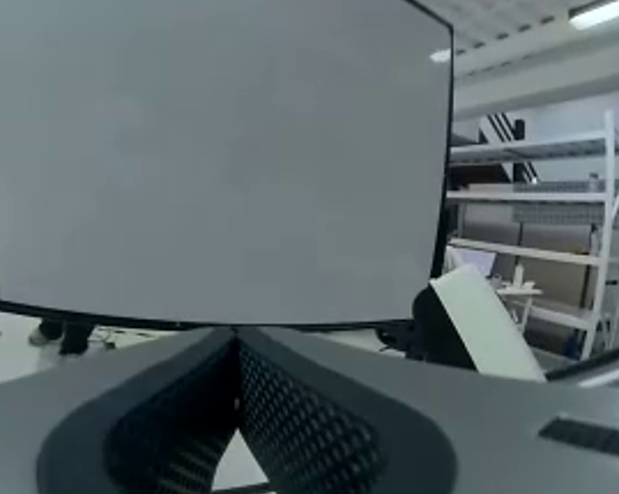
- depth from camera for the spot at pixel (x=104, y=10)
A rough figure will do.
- 16 inches.
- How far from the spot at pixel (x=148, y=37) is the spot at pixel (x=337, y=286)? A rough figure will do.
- 24 inches.
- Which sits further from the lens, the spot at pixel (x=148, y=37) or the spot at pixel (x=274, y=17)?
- The spot at pixel (x=274, y=17).
